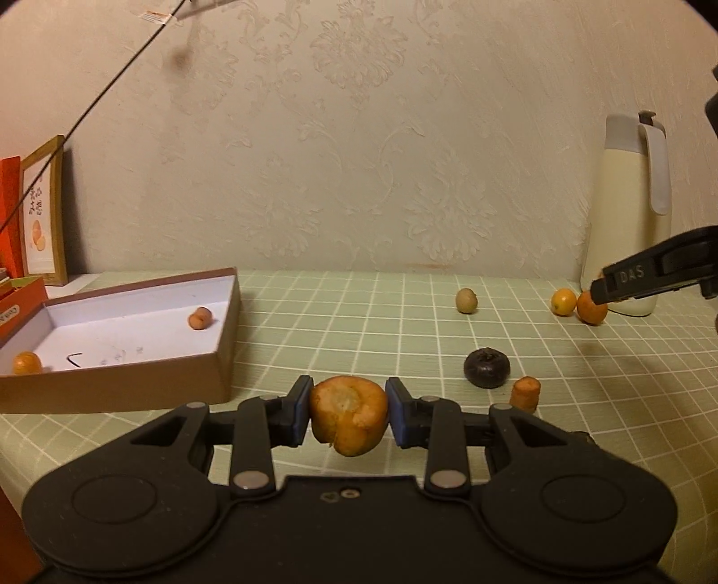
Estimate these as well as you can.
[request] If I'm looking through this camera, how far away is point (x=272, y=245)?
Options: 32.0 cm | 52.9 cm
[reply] 52.9 cm
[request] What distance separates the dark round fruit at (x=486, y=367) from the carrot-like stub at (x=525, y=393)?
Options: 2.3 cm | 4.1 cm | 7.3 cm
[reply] 4.1 cm
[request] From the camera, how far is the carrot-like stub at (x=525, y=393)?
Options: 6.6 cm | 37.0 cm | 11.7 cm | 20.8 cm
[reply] 20.8 cm
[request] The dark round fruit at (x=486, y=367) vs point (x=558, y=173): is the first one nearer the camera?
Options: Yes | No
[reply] Yes
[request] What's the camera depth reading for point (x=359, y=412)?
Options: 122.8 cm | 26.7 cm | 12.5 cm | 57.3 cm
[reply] 12.5 cm
